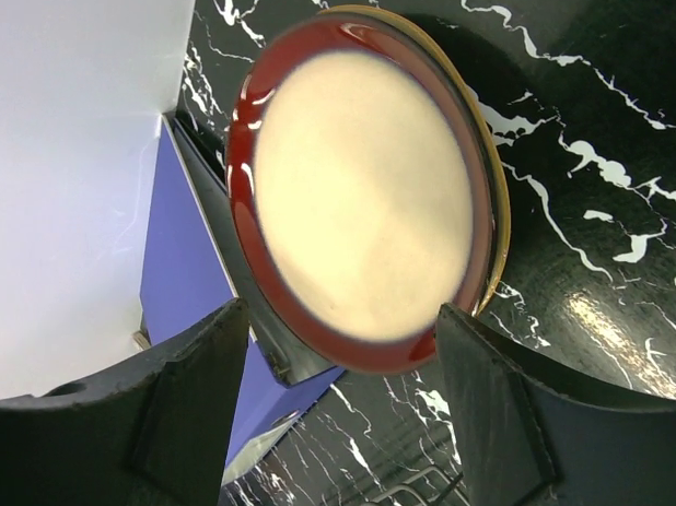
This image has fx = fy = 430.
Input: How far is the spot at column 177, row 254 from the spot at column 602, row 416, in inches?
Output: 15.8 inches
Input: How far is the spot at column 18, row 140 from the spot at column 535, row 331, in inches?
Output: 15.5 inches
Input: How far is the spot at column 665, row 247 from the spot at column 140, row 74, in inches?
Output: 15.1 inches
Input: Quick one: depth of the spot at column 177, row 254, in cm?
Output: It's roughly 40.8 centimetres from the lens.
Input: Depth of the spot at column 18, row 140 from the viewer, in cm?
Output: I'd estimate 33.4 centimetres.
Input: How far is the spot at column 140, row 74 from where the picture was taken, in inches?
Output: About 14.1 inches.
